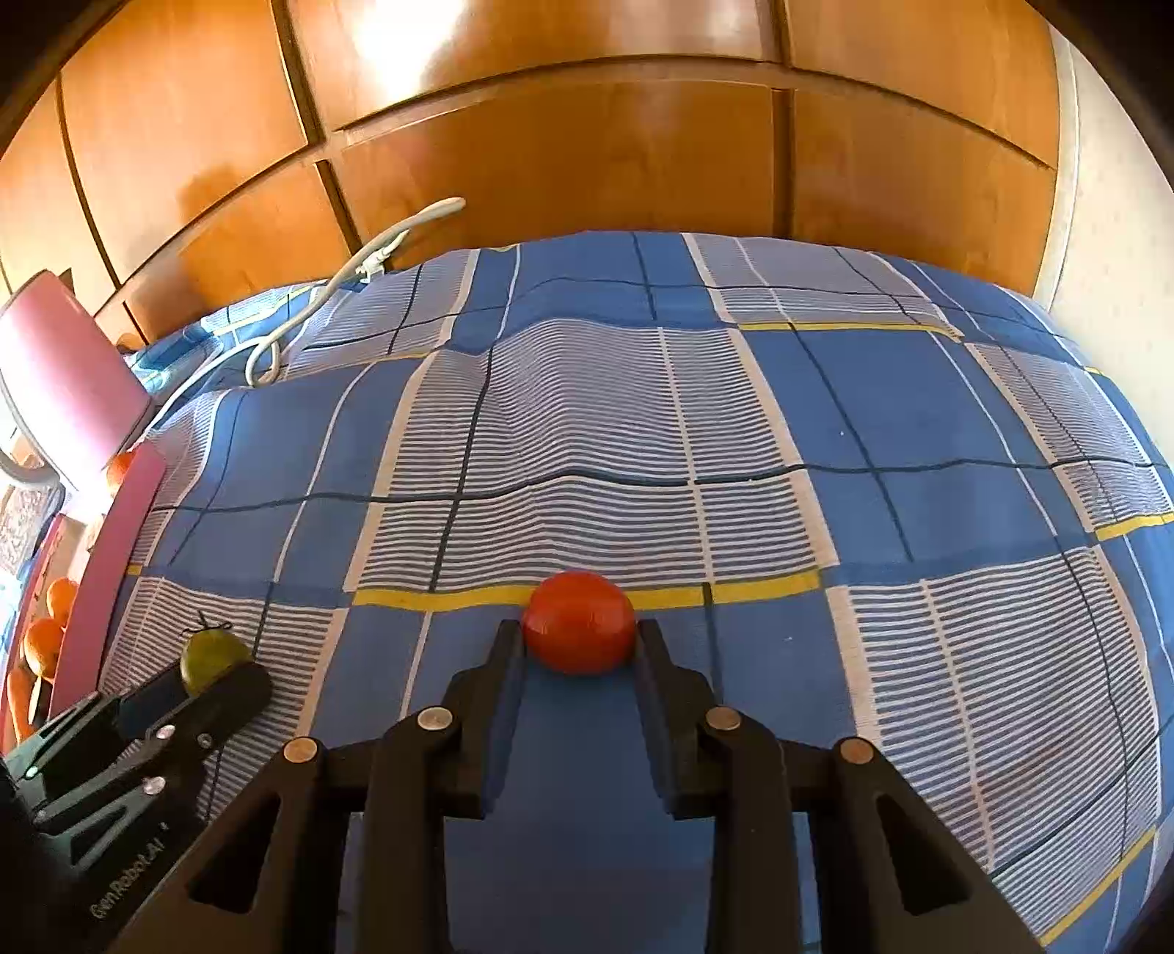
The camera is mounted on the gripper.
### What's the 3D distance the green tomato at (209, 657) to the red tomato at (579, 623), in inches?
roughly 5.1 inches

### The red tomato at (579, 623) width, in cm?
It measures about 2.9 centimetres.

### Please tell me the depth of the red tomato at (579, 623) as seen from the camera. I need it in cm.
Approximately 10.9 centimetres.

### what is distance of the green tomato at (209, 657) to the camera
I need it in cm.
It's about 11.1 centimetres away.

